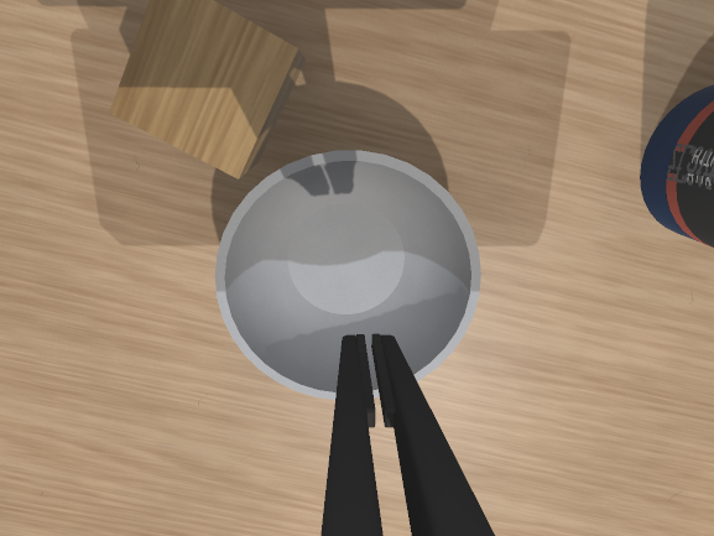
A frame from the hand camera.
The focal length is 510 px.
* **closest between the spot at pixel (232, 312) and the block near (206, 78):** block near (206, 78)
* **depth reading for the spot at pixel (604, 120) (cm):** 18
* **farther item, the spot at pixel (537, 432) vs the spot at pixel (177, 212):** spot at pixel (537, 432)
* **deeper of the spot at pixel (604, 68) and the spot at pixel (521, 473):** spot at pixel (521, 473)
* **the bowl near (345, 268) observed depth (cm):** 18
